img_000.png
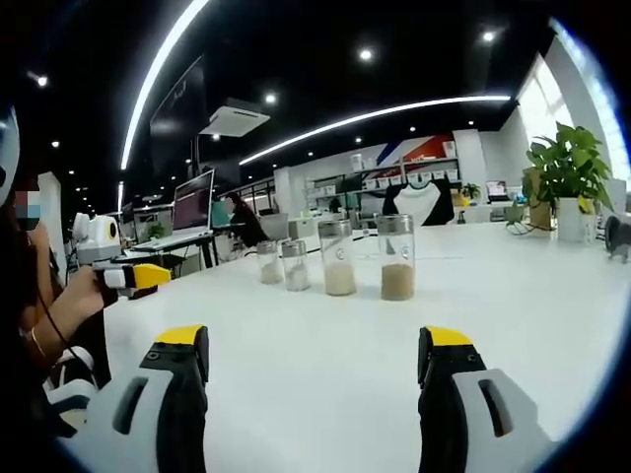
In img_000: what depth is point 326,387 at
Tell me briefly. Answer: Roughly 0.5 ft from the viewpoint.
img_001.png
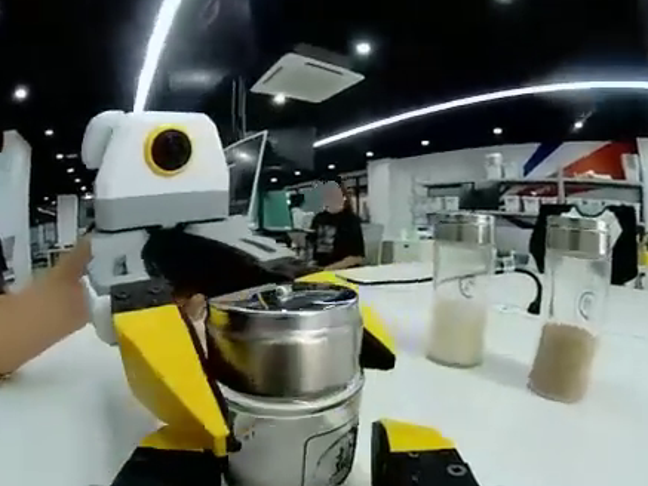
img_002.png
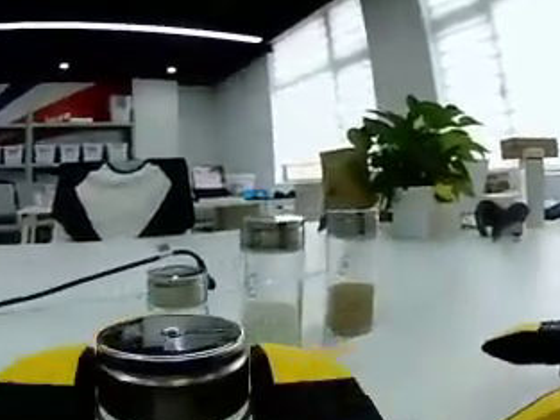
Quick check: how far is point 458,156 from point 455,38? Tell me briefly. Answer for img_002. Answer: 6.4 ft
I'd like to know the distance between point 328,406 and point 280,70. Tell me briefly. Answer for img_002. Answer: Estimated: 14.8 ft.
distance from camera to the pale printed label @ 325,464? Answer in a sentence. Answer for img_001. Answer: The depth is 0.2 ft.
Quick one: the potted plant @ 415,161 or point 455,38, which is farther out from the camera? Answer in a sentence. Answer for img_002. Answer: I'd go with point 455,38.
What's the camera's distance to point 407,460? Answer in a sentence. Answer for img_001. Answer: It's about 0.2 ft away.
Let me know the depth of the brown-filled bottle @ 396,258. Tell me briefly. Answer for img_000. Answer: 0.9 ft or so.
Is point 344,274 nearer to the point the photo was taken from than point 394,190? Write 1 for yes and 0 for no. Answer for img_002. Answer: 1
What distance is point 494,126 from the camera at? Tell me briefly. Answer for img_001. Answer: 15.0 ft or so.
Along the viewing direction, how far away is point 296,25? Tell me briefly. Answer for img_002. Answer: Maybe 12.7 ft.
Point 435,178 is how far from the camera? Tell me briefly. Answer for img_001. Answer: Maybe 17.4 ft.
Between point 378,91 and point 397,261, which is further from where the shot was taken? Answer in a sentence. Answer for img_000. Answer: Point 378,91 is more distant.
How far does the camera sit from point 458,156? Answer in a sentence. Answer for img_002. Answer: The depth is 3.0 ft.
